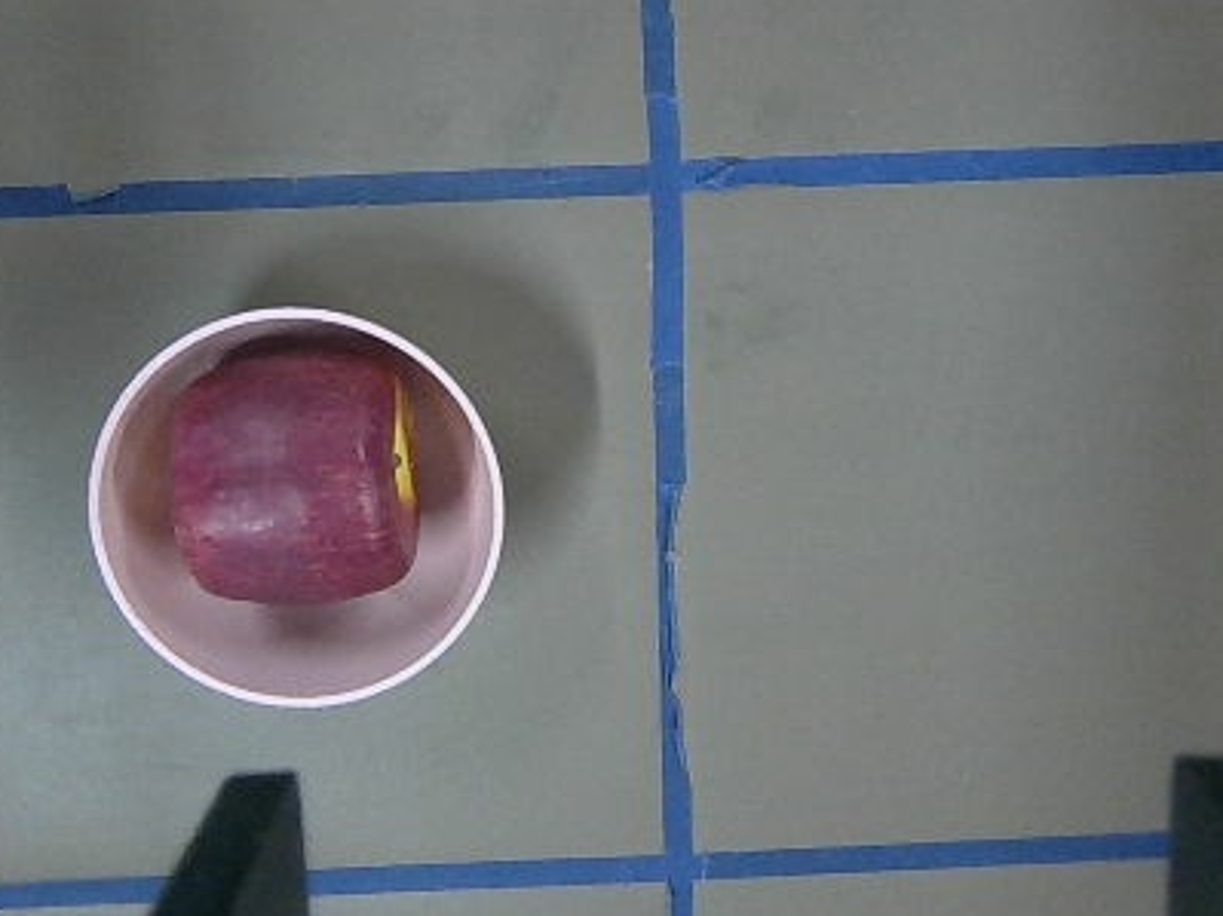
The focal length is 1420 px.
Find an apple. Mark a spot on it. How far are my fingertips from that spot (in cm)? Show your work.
Where the fingertips would meet: pixel (728, 798), depth ~ 16.0 cm
Apple: pixel (292, 442), depth ~ 40.1 cm
Ahead = object depth - fingertip depth = 40.1 - 16.0 = 24.1 cm
Right of the fingertips ~ -10.4 cm
Down from the fingertips ~ -1.4 cm
Total distance = sqrt(ahead**2 + right**2 + down**2) = sqrt(24.1**2 + (-10.4)**2 + (-1.4)**2) = 26.3 cm
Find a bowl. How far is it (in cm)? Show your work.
Location: (252, 651)
Edge pixels: (90, 507), (501, 507)
Apparent span = 501 - 90 = 411 px
Actual span ~ 11.8 cm
Distance from the camera = focal length * actual span / apparent span = 1420 * 11.8 / 411 = 40.8 cm
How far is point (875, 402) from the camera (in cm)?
46.3
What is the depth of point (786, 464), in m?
0.467
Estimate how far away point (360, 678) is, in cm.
42.6
